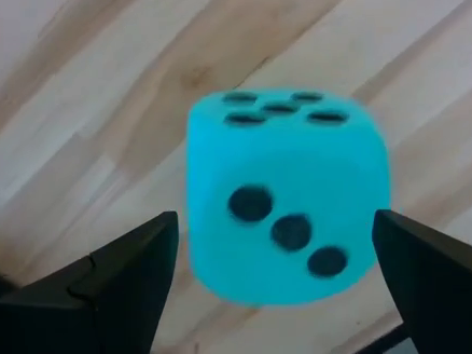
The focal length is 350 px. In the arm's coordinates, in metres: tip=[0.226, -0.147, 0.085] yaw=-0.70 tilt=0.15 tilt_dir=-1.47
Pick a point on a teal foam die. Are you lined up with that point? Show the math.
Teal foam die: pixel (282, 208)
Going straight down, the gripper lands at: (270, 192)
Error right in the image ≈ 0.004 m
Error up in the image ≈ -0.007 m
Image right, in the arm's axes = (cos(yaw), sin(yaw)) = (cos(-0.70), sin(-0.70)) = (0.765, -0.644)
Image up, in the arm's axes = (-sin(yaw), cos(yaw)) = (0.644, 0.765)
Move = error right × image right + error up × image up = 0.004 × (0.765, -0.644) + (-0.007) × (0.644, 0.765) = (-0.001, -0.008) m
Target = tip + move = (0.226, -0.147) + (-0.001, -0.008) = (0.225, -0.155) m
Length of the move = √((-0.001)² + (-0.008)²) = 0.008 m
Lined up (within 0.02 m)? 0.008 < 0.02, so yes
